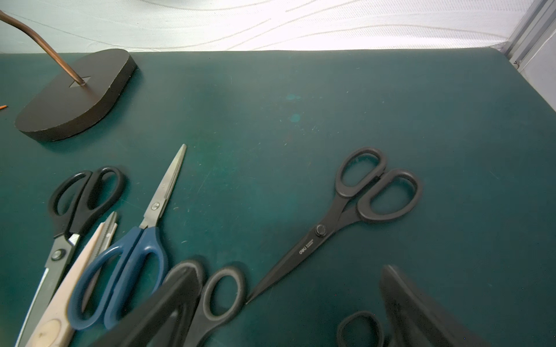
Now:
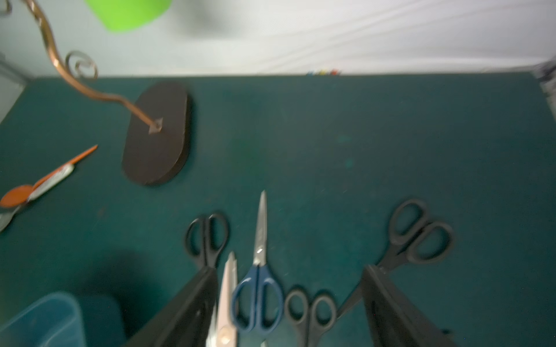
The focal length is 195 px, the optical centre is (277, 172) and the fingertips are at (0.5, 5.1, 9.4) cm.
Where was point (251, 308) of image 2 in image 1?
[106, 288]
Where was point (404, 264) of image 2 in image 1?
[355, 223]
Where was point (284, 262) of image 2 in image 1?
[185, 226]
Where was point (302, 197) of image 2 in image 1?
[231, 151]
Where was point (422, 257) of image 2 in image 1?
[380, 213]
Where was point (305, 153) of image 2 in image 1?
[246, 111]
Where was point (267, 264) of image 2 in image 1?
[158, 227]
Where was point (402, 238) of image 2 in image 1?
[351, 189]
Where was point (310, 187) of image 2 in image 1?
[244, 141]
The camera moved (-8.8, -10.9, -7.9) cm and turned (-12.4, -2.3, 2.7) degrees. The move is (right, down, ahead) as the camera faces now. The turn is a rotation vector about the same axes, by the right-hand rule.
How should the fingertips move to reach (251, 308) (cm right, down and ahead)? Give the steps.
Same point in image 1: (106, 288)
Lens distortion: small
Corrected for the turn = (106, 288) rotated by (12.4, 2.3, -2.7) degrees = (139, 241)
Shift in x = 139 - 251 = -112 px
Pixels from centre = 139 - 277 = -138 px
Depth = (focal length * move right - pixels from centre * move ahead) / shift = (195 * (-8.8) - (-138) * (-7.9)) / (-112) = (-1716 - 1090.2) / (-112) = -2806.2 / (-112) = 25.1 cm
Right of the camera ~ -3.4 cm
Down from the camera ~ 16.4 cm
Offset = (right, down, depth) - fingertips = (-3.4, 16.4, 25.1) - (0.5, 5.1, 9.4) = (-3.9, 11.3, 15.7) cm
Between the fingers? no
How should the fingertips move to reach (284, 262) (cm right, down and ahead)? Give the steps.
Same point in image 1: (185, 226)
Lens distortion: small
Corrected for the turn = (185, 226) rotated by (12.4, 2.3, -2.7) degrees = (199, 186)
Shift in x = 199 - 284 = -85 px
Pixels from centre = 199 - 277 = -78 px
Depth = (focal length * move right - pixels from centre * move ahead) / shift = (195 * (-8.8) - (-78) * (-7.9)) / (-85) = (-1716 - 616.2) / (-85) = -2332.2 / (-85) = 27.4 cm
Right of the camera ~ 0.9 cm
Down from the camera ~ 12.0 cm
Offset = (right, down, depth) - fingertips = (0.9, 12.0, 27.4) - (0.5, 5.1, 9.4) = (0.4, 6.9, 18.0) cm
Between the fingers? no
